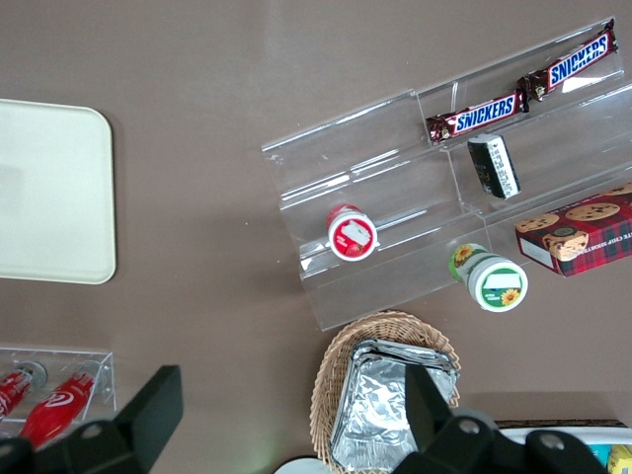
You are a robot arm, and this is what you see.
From the lens, the point at (556, 180) is about 577mm away.
The point at (196, 338) has a depth from the camera of 635mm.
From the lens, the point at (226, 99) is about 546mm away.
The range from the camera to the point at (295, 424) is 676mm.
